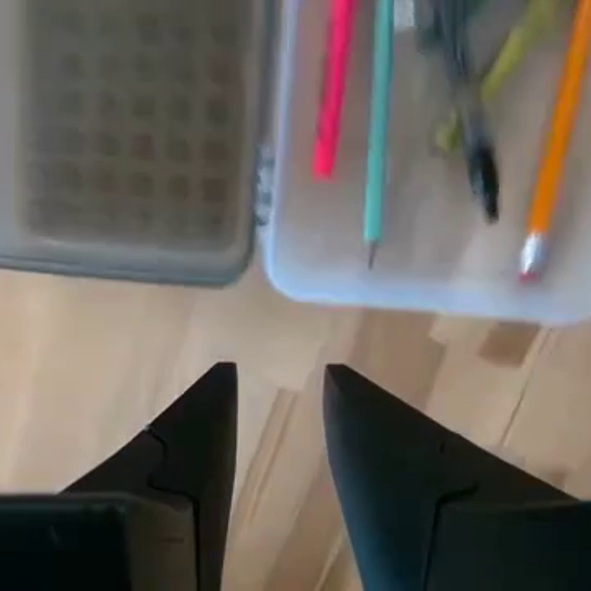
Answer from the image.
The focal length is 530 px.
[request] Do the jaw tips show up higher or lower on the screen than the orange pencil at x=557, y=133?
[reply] The jaw tips are lower in the image.
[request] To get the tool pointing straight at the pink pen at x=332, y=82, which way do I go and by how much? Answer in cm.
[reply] Move 2.7 centimeters to the right and 6.5 centimeters up.
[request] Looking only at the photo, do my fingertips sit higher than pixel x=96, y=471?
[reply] Yes.
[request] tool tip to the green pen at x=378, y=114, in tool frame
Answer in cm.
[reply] That's 4.6 centimeters to the right, 5.3 centimeters up and 13.5 centimeters forward.
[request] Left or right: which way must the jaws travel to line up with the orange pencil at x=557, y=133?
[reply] right
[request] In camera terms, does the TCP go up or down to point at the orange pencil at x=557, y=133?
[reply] Up.
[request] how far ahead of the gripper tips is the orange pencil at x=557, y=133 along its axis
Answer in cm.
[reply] About 12.6 centimeters, forward only.
